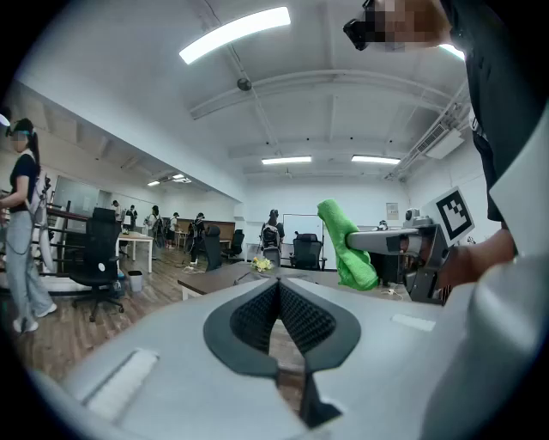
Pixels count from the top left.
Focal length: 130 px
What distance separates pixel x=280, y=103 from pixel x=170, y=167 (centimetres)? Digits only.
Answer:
237.7
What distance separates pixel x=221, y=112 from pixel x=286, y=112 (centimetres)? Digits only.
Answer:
132.4
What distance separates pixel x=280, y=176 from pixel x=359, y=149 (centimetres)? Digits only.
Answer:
259.2
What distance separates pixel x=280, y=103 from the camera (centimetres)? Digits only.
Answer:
197.7
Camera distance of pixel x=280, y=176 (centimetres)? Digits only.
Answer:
436.2
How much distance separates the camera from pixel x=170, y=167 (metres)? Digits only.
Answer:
1.897
